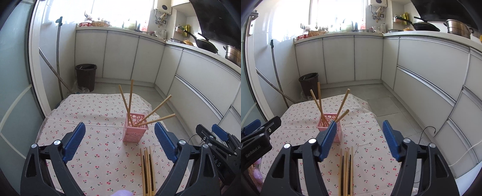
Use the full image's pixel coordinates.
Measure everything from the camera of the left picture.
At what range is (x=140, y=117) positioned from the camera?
13.98 inches

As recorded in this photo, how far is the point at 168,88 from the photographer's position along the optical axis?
3.459 ft

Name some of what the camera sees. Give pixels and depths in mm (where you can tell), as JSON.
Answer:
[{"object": "bin", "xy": [86, 77], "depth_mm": 931}, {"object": "pink perforated holder", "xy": [134, 129], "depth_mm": 298}, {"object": "cherry-print cloth", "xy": [84, 120]}, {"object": "cabinets", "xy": [120, 55], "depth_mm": 1105}, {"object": "desk", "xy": [93, 120], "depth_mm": 411}]

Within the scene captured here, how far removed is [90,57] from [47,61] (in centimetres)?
75.1

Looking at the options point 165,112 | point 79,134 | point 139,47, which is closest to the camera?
point 79,134

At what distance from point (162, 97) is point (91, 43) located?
46.67 inches

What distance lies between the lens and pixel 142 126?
13.22 inches

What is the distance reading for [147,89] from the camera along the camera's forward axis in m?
1.368

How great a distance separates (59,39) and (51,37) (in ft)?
0.508

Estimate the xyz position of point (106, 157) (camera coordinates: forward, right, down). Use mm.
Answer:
(279, -48, 207)

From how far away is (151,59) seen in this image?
3.838ft

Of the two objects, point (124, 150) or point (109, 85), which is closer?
point (124, 150)

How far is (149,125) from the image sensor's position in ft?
1.429

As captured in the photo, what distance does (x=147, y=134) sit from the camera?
387 millimetres

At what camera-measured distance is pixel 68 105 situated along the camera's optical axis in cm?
46.5

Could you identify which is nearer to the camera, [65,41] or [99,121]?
[99,121]

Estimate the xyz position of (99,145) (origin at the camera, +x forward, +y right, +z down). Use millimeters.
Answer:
(316, -77, 177)

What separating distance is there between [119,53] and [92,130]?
1.012 metres
